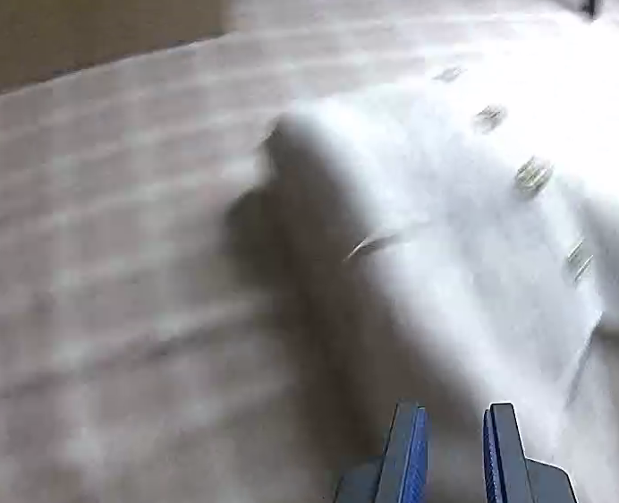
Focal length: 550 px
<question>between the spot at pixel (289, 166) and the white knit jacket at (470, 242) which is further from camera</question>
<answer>the spot at pixel (289, 166)</answer>
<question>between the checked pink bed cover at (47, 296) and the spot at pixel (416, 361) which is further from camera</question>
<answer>the checked pink bed cover at (47, 296)</answer>
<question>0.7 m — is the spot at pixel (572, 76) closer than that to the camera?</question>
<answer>yes</answer>
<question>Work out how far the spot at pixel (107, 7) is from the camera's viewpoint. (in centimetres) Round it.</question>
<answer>32 cm</answer>
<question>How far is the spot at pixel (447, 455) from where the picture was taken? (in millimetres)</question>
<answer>147 mm</answer>
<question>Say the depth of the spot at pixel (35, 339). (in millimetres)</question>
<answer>205 mm</answer>
